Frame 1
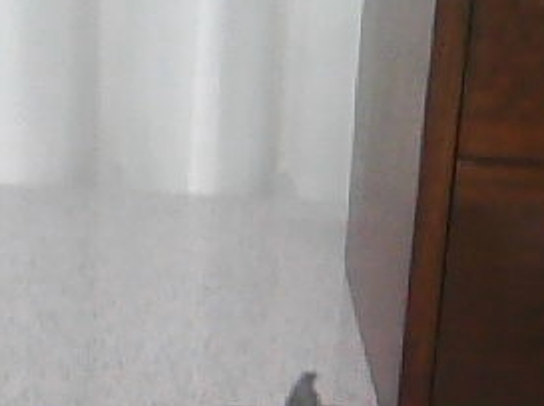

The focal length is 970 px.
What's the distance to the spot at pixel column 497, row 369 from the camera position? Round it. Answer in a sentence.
It's about 36 centimeters away.
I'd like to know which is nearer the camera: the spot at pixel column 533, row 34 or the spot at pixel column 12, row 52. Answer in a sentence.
The spot at pixel column 533, row 34 is nearer.
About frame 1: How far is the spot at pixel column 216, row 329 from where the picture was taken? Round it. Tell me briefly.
Roughly 50 centimeters.
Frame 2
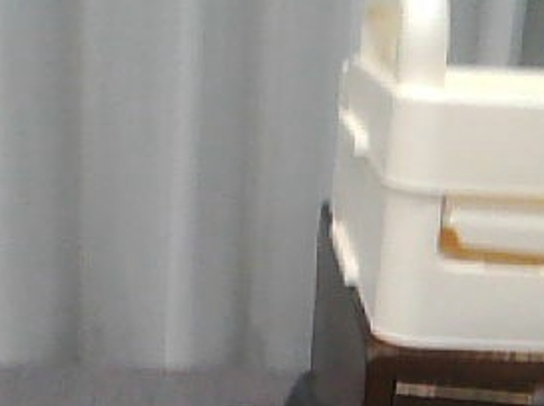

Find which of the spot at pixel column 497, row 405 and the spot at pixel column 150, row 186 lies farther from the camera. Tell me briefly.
The spot at pixel column 150, row 186.
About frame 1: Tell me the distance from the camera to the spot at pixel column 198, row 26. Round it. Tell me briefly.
76 centimeters or so.
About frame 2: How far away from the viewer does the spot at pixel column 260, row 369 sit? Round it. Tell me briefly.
Roughly 86 centimeters from the viewpoint.
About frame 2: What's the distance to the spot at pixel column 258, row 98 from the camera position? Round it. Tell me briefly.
About 80 centimeters.
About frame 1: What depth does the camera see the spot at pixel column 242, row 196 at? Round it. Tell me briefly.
80 centimeters or so.
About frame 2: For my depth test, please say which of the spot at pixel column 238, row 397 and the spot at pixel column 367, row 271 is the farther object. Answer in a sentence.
I'd go with the spot at pixel column 238, row 397.
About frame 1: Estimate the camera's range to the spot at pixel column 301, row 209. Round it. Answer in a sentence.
The camera is 77 centimeters from the spot at pixel column 301, row 209.
